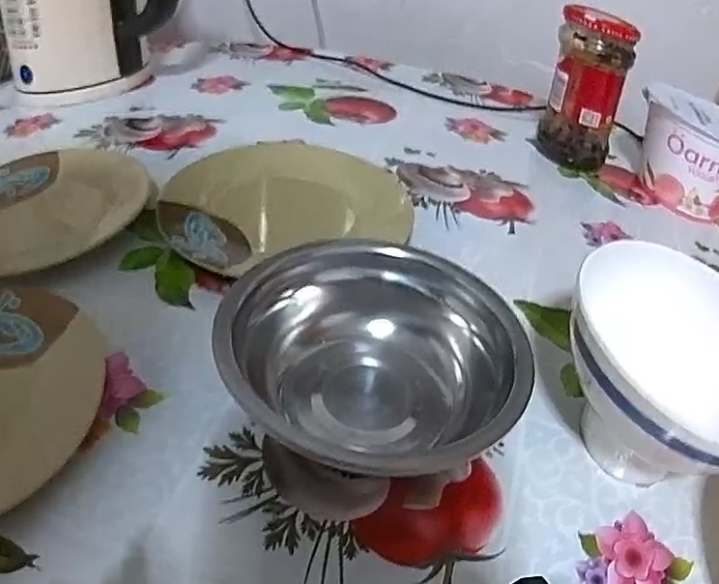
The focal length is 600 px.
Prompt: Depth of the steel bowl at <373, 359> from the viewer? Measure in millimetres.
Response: 279 millimetres

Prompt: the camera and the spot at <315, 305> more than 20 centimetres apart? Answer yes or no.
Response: yes

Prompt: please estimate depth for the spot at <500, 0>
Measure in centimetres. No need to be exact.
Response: 66 centimetres

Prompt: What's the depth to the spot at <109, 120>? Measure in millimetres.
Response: 477 millimetres

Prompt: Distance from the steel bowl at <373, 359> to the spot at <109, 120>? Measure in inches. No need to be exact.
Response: 14 inches

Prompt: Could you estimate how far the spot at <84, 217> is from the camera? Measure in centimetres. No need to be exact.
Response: 34 centimetres

